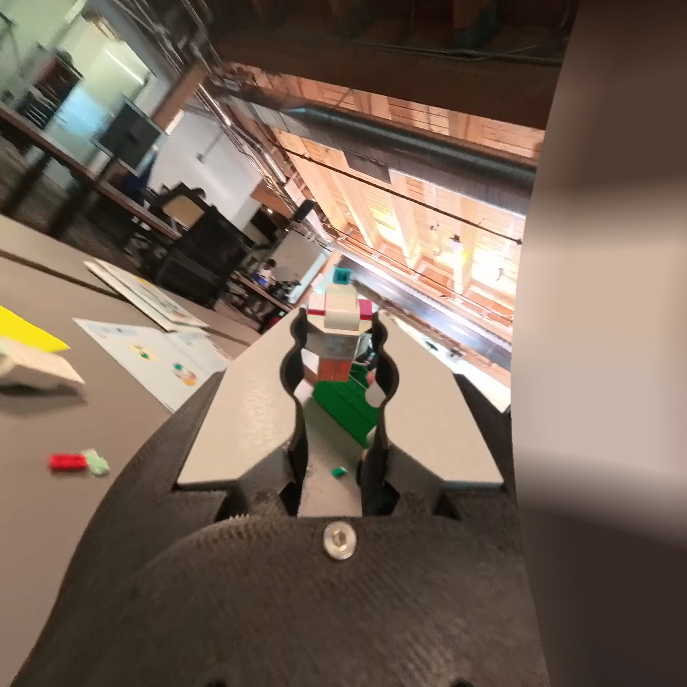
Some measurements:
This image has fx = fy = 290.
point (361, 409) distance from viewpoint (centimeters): 61
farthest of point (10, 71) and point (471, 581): point (10, 71)
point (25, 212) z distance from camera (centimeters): 258
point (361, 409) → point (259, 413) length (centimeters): 54
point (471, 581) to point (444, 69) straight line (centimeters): 323
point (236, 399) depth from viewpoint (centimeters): 8
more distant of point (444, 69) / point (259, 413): point (444, 69)
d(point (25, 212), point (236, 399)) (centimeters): 395
